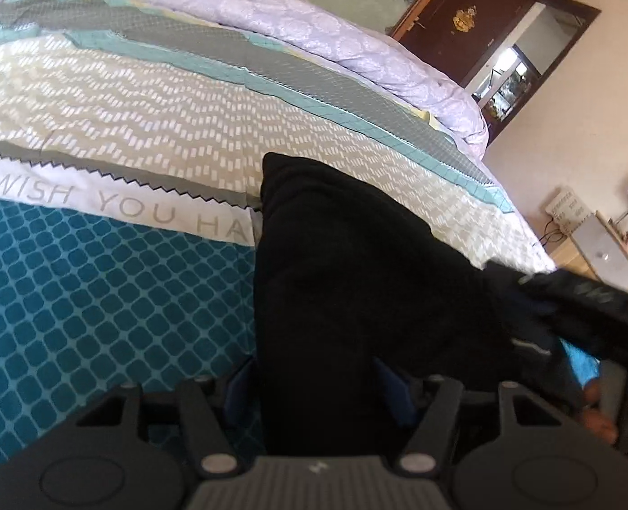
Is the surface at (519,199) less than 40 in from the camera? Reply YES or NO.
NO
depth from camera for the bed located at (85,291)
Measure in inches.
5.3 in
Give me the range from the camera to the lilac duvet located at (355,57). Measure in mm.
936 mm
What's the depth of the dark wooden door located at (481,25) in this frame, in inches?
82.2 in
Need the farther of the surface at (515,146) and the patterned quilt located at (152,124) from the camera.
the surface at (515,146)
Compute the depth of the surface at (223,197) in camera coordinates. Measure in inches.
9.4 in
